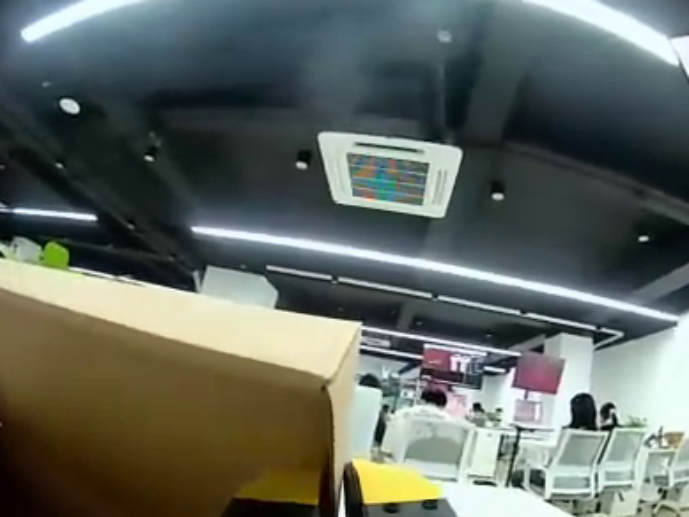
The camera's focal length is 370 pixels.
Along the viewing direction, how far away is point <284, 0>?
(a) 166 centimeters
(b) 82 centimeters

(a)

Estimate the true distance between point <108, 215> and point <484, 270>.
(a) 849 centimeters
(b) 479 centimeters

(b)

How far does the camera sit from point <121, 261>?
(a) 298 centimeters
(b) 490 centimeters

(b)

what depth is point <475, 372> at
(a) 227 centimeters
(b) 330 centimeters

(b)

what is distance of point <484, 270> to the camera
(a) 816 centimeters
(b) 1641 centimeters
(c) 405 centimeters

(c)

